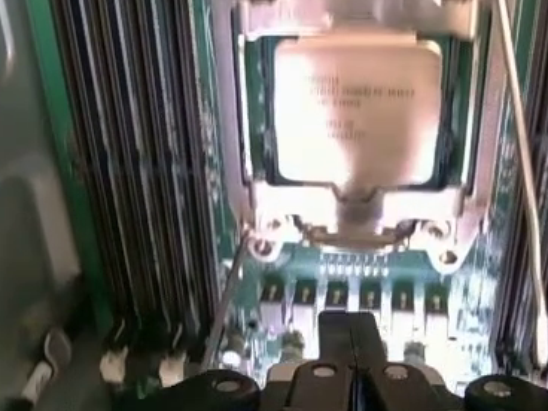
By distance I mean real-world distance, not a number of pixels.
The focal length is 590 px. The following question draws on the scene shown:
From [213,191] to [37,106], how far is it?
5.8 cm

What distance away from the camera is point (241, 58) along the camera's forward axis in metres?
0.154

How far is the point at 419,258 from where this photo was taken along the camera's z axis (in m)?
0.179

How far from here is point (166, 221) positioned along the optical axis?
0.612 ft

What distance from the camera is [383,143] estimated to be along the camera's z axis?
15.5 cm

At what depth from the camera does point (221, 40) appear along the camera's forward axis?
154mm

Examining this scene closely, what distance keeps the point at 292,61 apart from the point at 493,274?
90 mm

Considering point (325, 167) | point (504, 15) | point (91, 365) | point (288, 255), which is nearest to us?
point (504, 15)

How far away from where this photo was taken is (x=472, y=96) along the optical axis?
0.148 m

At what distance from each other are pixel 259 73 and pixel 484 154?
2.56 inches

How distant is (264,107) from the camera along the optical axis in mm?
159

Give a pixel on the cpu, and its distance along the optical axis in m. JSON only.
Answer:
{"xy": [355, 112], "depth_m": 0.152}

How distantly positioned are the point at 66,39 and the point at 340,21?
7.6 cm

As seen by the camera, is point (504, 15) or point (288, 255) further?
point (288, 255)

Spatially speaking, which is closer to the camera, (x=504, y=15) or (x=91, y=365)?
(x=504, y=15)

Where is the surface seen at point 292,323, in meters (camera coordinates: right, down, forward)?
(0.006, 0.039, 0.198)

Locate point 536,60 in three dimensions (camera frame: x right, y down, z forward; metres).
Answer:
(0.066, -0.037, 0.142)

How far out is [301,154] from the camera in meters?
0.160

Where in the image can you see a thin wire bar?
[523, 146]
